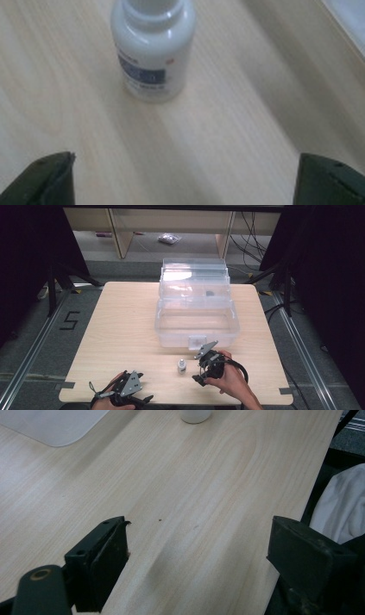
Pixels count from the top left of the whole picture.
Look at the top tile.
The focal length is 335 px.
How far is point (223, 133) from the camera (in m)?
0.16
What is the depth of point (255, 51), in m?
0.17
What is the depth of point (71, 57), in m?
0.17
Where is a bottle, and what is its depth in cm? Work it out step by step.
Position in the image: (152, 42)
Endpoints: (112, 34), (192, 34)
Size in the image = 192 - 112 = 80 px
Actual size: about 3.0 cm
Distance = focal length * actual size / size in the image = 335 * 3.0 / 80 = 12.6 cm
